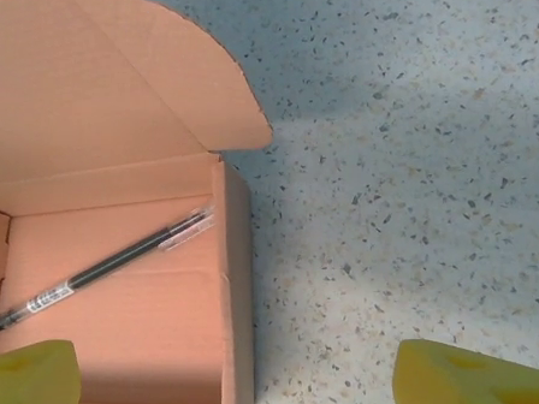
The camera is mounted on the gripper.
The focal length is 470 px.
Left or right: in which direction does the lid seen at 46,100 need to move to be horizontally centred, with the camera kept still?
=> Right
In this photo, which way must the lid seen at 46,100 travel vertically to reach the box seen at 142,310: up or down?
=> Down
Should the gripper move to the right or to the left in order to pull away from the pen seen at 100,268?
=> Right
If the robot picked up the lid seen at 46,100, which way would it have to carry it in the image to reach the pen seen at 100,268, down or up?
=> Down
The lid seen at 46,100 is the destination. Which way should the box seen at 142,310 be pushed: left or right?
=> Left
